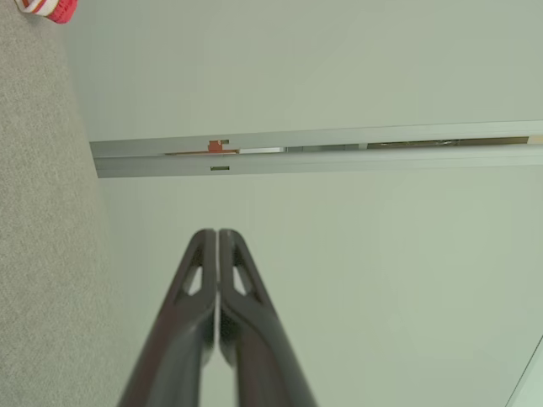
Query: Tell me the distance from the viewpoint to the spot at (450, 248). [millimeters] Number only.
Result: 894
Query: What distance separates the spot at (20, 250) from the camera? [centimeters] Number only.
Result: 24.1
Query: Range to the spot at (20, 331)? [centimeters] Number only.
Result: 23.5
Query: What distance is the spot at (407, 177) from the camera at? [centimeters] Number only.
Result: 80.2
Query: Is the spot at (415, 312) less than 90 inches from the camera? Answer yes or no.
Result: Yes.
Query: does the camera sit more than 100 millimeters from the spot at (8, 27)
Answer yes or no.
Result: Yes.
